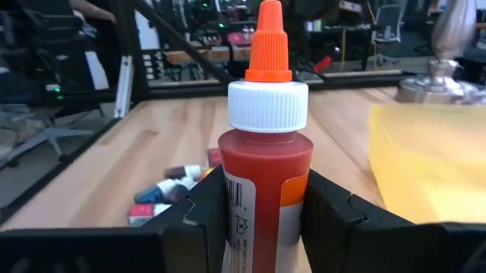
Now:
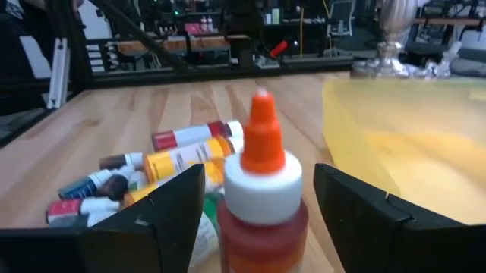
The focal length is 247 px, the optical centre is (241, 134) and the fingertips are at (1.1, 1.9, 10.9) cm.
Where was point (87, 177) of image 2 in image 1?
[155, 185]
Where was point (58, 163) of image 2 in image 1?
[129, 169]
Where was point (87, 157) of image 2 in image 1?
[151, 165]
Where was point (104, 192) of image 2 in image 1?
[171, 199]
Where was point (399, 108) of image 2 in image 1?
[450, 132]
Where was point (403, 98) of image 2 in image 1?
[455, 123]
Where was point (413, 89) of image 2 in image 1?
[467, 114]
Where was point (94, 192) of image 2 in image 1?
[162, 199]
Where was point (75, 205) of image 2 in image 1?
[149, 209]
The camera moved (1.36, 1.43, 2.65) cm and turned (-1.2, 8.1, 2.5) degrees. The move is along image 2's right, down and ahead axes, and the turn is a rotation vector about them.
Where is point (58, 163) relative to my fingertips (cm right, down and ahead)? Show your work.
In image 1: (129, 169)
Lens distortion: small
Without the rotation = (129, 169) rotated by (1.2, -8.1, -2.5) degrees = (86, 172)
Disparity in x = 86 - 58 = 28 px
Pixels from centre = 86 - 241 = -155 px
Depth = (focal length * move right - pixels from centre * move ahead) / disparity = (247 * 1.36 - (-155) * 2.65) / 28 = (335.92 - (-410.75)) / 28 = 746.67 / 28 = 26.7 cm
Right of the camera ~ -20.0 cm
Down from the camera ~ 3.2 cm
From the fingertips = (right, down, depth) - fingertips = (-20.0, 3.2, 26.7) - (1.1, 1.9, 10.9) = (-21.1, 1.3, 15.8) cm
Would closing now pinch that exact spot? no
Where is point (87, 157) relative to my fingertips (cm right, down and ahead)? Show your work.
In image 1: (151, 165)
Lens distortion: small
Without the rotation = (151, 165) rotated by (1.2, -8.1, -2.5) degrees = (111, 167)
Disparity in x = 111 - 87 = 24 px
Pixels from centre = 111 - 241 = -130 px
Depth = (focal length * move right - pixels from centre * move ahead) / disparity = (247 * 1.36 - (-130) * 2.65) / 24 = (335.92 - (-344.5)) / 24 = 680.42 / 24 = 28.4 cm
Right of the camera ~ -17.9 cm
Down from the camera ~ 2.6 cm
From the fingertips = (right, down, depth) - fingertips = (-17.9, 2.6, 28.4) - (1.1, 1.9, 10.9) = (-19.0, 0.7, 17.5) cm
Would closing now pinch that exact spot? no
